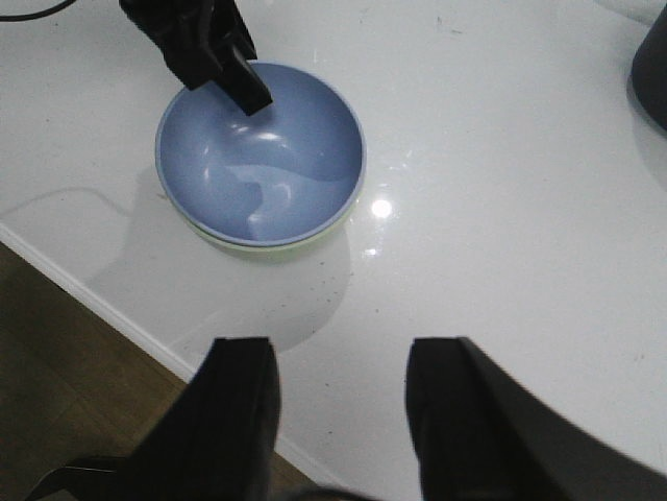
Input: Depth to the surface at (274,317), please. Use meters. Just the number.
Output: 0.355
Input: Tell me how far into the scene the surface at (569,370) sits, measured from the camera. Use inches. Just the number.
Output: 13.4
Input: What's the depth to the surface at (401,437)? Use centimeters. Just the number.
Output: 31.9
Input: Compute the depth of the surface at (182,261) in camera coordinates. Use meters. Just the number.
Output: 0.375
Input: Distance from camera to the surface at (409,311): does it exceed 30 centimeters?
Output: yes
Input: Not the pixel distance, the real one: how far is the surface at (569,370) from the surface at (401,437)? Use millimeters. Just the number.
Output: 121
